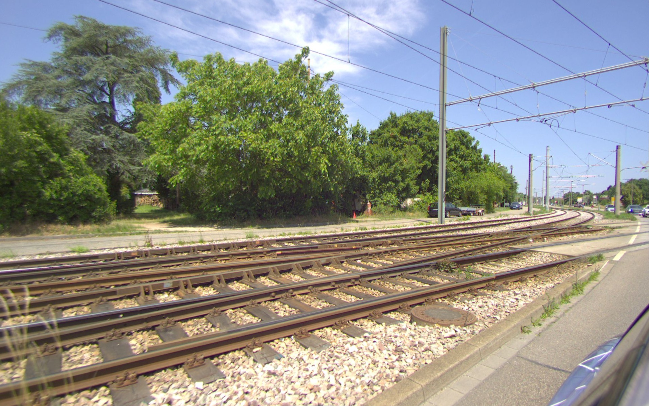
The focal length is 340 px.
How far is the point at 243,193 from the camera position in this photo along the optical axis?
1977 cm

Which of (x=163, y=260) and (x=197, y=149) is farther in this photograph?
(x=197, y=149)

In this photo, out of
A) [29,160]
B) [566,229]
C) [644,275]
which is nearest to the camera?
[644,275]

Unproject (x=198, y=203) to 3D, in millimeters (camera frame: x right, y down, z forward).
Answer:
(-8165, 271, 22475)

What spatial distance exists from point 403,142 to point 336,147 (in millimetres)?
24075

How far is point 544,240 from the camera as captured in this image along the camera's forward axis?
12926 millimetres

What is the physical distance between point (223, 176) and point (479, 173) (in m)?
34.4

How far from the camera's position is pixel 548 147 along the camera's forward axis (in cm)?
5799

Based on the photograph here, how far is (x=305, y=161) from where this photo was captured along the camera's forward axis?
756 inches

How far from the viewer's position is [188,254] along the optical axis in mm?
9186

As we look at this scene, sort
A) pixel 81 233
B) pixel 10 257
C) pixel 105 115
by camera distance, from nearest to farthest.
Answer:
pixel 10 257 < pixel 81 233 < pixel 105 115

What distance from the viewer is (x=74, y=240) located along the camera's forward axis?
12.6 m

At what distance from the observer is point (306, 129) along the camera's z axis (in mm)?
18424

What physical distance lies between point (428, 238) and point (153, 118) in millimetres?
17760

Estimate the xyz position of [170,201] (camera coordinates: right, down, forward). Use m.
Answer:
(-17.12, 0.28, 38.46)

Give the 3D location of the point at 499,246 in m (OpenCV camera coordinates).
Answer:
(6.10, 1.55, 11.41)

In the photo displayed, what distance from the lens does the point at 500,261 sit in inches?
352

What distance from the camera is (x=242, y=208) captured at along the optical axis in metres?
19.9

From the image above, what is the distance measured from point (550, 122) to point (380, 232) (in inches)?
441

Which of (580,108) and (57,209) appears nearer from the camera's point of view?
(57,209)

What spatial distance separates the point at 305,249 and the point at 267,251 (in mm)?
1304

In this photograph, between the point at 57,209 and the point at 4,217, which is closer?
the point at 4,217

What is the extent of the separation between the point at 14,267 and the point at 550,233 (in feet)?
62.2
